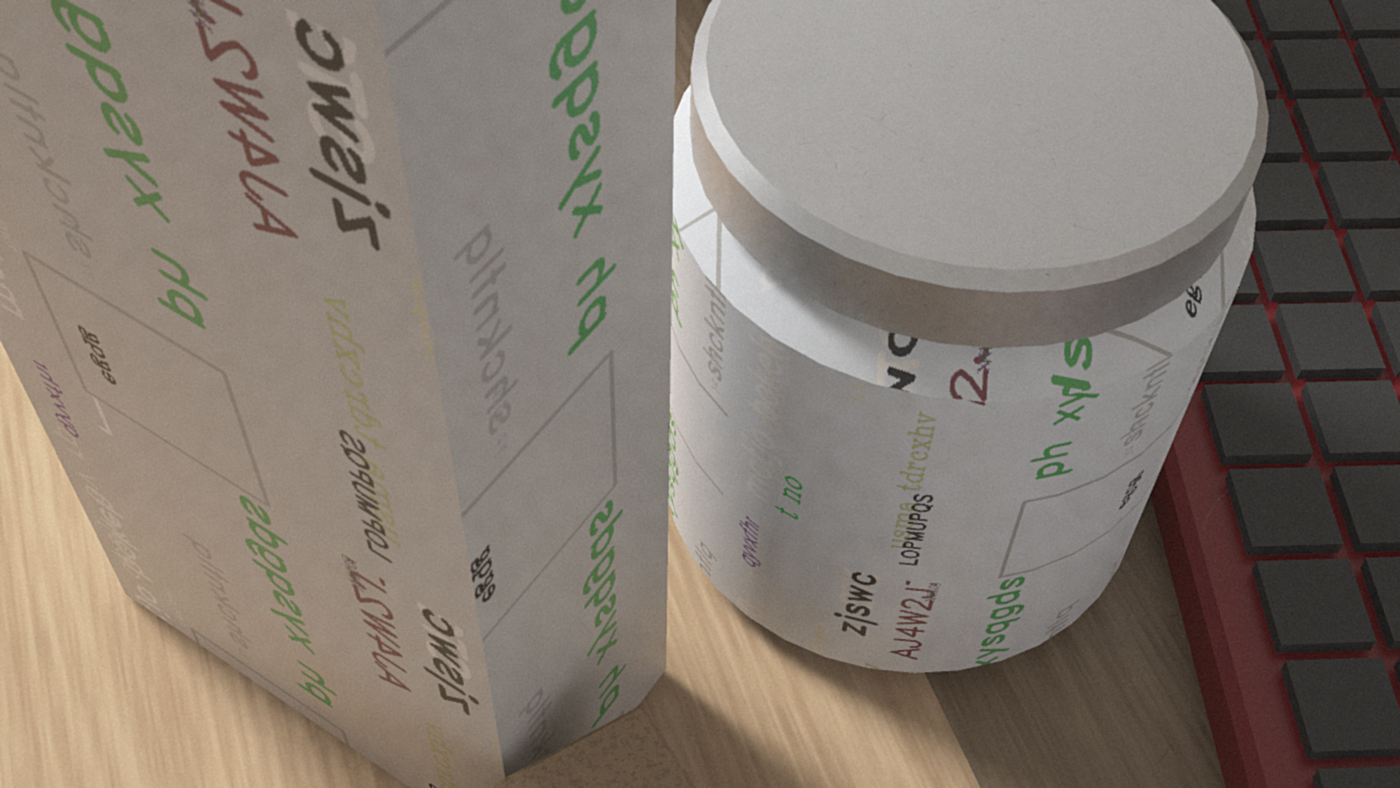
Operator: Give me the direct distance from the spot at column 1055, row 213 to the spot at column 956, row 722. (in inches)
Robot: 4.1 inches
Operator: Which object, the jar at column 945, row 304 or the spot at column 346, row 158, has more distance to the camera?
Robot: the jar at column 945, row 304
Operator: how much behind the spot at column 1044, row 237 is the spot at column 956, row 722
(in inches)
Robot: 2.8 inches
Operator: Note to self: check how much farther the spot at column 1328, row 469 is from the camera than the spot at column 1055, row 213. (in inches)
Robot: 3.4 inches
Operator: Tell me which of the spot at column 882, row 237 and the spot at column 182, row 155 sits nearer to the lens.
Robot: the spot at column 182, row 155
